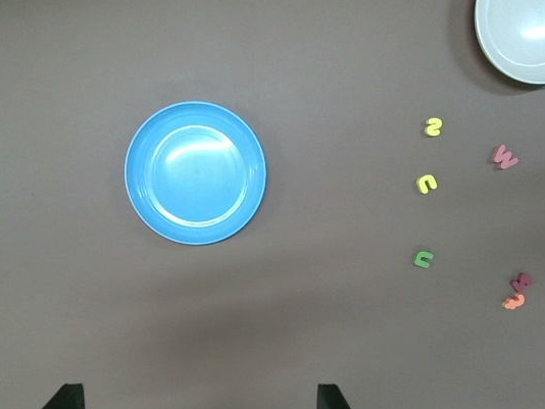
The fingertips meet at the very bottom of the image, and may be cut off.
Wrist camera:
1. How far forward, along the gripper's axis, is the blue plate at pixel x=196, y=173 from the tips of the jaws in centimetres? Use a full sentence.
Along the tool axis, the blue plate at pixel x=196, y=173 sits beyond the tool tip by 41.5 cm.
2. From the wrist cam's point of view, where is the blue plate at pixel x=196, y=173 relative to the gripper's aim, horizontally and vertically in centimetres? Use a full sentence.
Centering the claw on the blue plate at pixel x=196, y=173 means moving it 3.4 cm left and 12.6 cm up.
